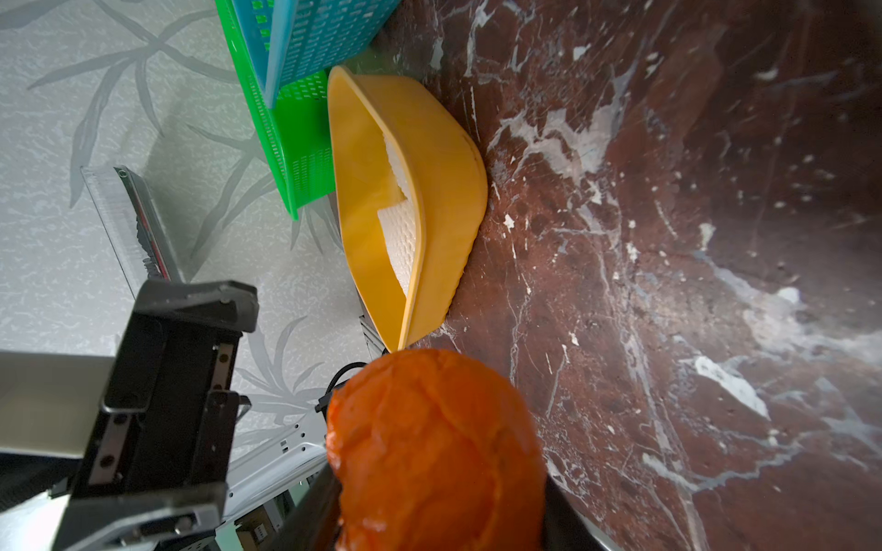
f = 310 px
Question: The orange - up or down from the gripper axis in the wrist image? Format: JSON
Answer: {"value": "up"}

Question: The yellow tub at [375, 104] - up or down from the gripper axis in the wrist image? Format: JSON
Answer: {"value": "up"}

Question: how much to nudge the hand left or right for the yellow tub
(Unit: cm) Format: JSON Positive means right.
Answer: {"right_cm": -3.6}

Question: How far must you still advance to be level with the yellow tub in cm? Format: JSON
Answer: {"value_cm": 14.9}

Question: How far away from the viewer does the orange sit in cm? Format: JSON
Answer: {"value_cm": 6.4}

